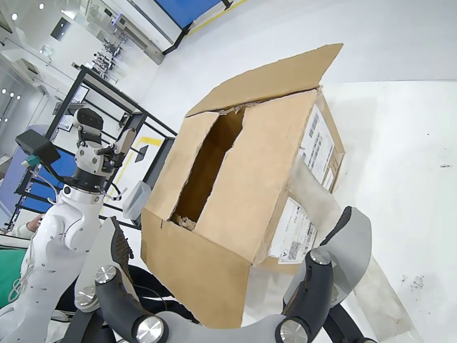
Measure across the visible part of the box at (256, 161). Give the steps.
True size ≈ 43.3 cm
Opposite edges: (190, 310), (306, 52)
Apparent size = √((306 - 190)² + (310 - 52)²) = 283 px
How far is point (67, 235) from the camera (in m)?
0.371
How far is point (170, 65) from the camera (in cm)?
363.9
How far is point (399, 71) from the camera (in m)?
0.946
